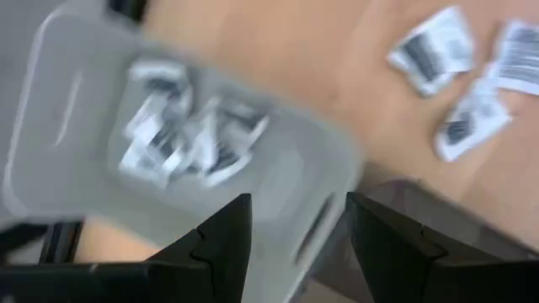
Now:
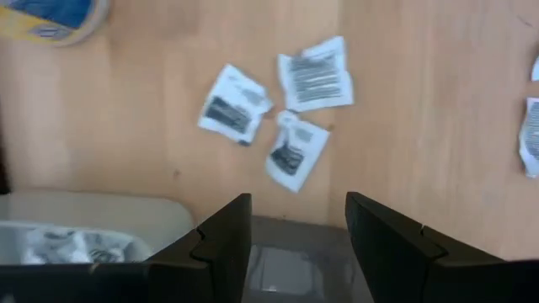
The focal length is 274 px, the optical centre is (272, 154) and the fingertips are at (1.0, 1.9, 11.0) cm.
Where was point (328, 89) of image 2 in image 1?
[536, 73]
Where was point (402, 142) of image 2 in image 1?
out of view
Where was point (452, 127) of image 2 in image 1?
out of view
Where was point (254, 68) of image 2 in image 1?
[475, 22]
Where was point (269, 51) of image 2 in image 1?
[500, 11]
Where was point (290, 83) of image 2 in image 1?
[503, 52]
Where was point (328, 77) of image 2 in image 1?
out of view
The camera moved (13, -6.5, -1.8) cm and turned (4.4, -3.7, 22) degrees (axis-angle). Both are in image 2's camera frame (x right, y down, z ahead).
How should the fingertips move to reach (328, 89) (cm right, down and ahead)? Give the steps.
Match in image 1: (536, 73)
Lens distortion: small
With the camera's turn undone = (536, 73) rotated by (-4.4, 3.7, -22) degrees = (514, -7)
Parallax in x = 514 - 328 = 186 px
Pixels from centre = 514 - 272 = 242 px
Depth = (focal length · move right - pixels from centre · move ahead) / parallax = (274 · 13 - 242 · (-1.8)) / 186 = (3562 - (-435.6)) / 186 = 3997.6 / 186 = 21.5 cm
Right of the camera = (x - centre x) · depth / focal length = (328 - 272) · 21.5 / 274 = 4.4 cm
Down from the camera = (y - centre y) · depth / focal length = (89 - 154) · 21.5 / 274 = -5.1 cm
From the fingertips = (right, down, depth) - fingertips = (4.4, -5.1, 21.5) - (1.0, 1.9, 11.0) = (3.4, -7.0, 10.5) cm
Would closing now pinch that exact spot? no
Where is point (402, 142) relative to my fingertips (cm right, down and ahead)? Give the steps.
Match in image 1: out of view, so can't triangulate
Depth ≈ 21.5 cm
Right of the camera ≈ 10.4 cm
Down from the camera ≈ -0.9 cm
From the fingertips = (right, down, depth) - fingertips = (10.4, -0.9, 21.5) - (1.0, 1.9, 11.0) = (9.4, -2.8, 10.5) cm
Would closing now pinch that exact spot? no
